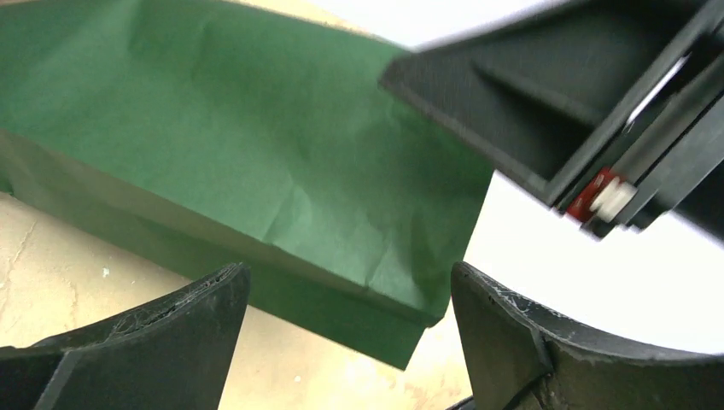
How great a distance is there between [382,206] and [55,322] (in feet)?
0.936

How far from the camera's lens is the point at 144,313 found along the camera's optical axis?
0.089 m

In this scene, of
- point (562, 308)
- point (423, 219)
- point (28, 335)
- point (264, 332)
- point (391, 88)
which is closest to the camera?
point (391, 88)

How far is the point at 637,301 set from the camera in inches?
24.86

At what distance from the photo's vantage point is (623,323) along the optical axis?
643 mm

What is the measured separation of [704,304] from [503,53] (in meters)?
0.691

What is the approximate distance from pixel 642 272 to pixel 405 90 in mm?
692

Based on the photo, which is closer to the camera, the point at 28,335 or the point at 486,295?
the point at 486,295

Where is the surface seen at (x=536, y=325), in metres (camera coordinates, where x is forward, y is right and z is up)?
(0.084, 0.039, -0.027)

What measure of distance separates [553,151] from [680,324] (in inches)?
27.05

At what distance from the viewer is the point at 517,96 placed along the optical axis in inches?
4.67

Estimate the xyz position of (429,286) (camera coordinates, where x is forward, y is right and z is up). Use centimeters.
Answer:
(16.5, 2.8, -3.5)

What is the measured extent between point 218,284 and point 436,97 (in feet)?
0.320

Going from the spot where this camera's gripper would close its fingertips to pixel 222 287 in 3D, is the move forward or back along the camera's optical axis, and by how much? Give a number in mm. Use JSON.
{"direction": "back", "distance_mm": 29}

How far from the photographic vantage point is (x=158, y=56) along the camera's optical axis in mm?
203

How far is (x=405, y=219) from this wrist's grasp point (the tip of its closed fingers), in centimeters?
4.1

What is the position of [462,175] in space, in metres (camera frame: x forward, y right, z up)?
(0.178, 0.046, 0.016)

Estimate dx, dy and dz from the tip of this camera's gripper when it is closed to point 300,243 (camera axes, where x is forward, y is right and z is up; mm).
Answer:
(20, -23, 8)

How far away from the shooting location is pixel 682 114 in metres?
0.099

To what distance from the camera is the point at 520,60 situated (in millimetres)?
119

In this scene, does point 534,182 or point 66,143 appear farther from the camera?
point 66,143

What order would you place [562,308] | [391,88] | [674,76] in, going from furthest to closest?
1. [562,308]
2. [391,88]
3. [674,76]

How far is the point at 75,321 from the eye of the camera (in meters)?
0.289

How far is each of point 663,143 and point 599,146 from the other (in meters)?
0.017

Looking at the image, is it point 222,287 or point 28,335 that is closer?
point 222,287

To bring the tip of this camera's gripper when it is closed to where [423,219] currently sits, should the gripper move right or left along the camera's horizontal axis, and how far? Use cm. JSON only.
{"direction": "right", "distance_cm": 3.4}

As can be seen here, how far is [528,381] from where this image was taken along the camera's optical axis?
0.263ft
